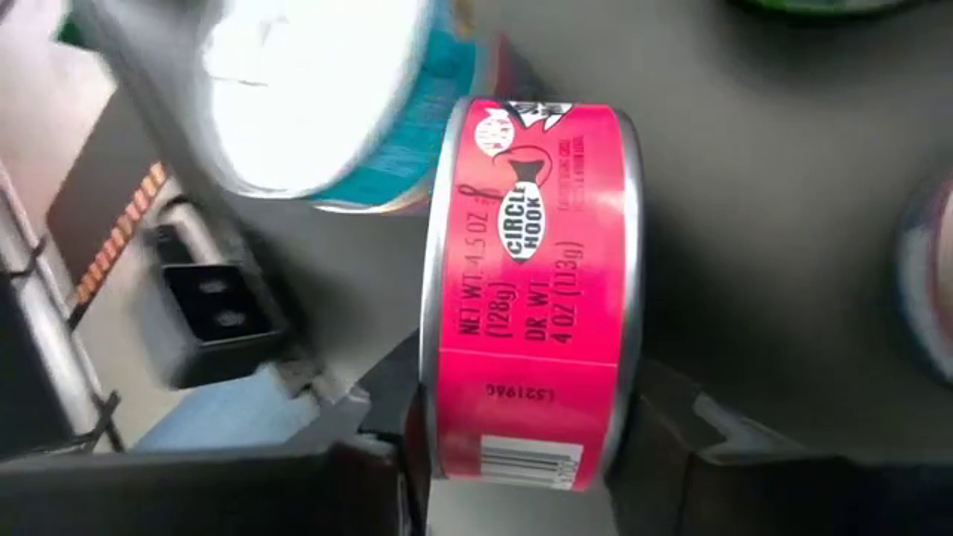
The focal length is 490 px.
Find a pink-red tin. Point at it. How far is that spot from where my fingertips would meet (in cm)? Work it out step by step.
Where the fingertips would meet: at (520, 350), depth ≈ 10.9 cm
Pink-red tin: at (530, 283), depth ≈ 7.3 cm
Ahead = object depth − fingertip depth = 7.3 − 10.9 = -3.6 cm
Right of the fingertips ≈ -0.2 cm
Down from the fingertips ≈ -1.6 cm
Total distance = √(ahead² + right² + down²) = √((-3.6)² + (-0.2)² + (-1.6)²) = 3.9 cm
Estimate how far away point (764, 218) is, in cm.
14.0
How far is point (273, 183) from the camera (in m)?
0.128
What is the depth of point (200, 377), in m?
0.187
